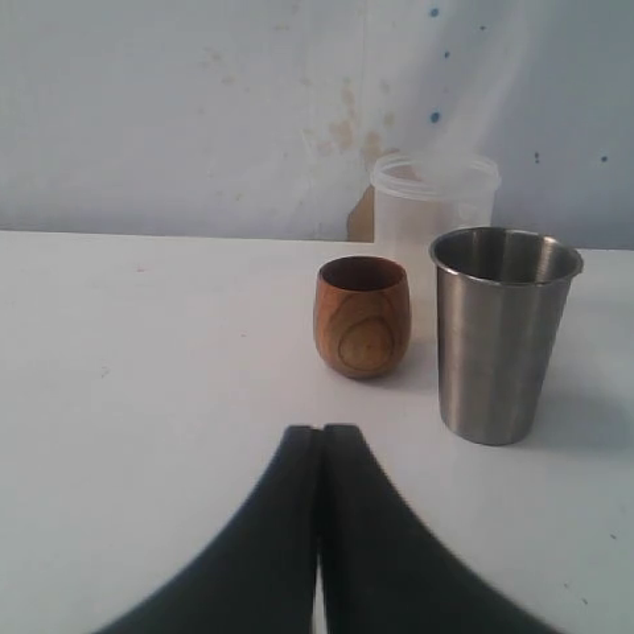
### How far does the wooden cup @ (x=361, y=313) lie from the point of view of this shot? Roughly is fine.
46 centimeters

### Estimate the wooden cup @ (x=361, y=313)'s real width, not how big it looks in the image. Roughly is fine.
7 centimeters

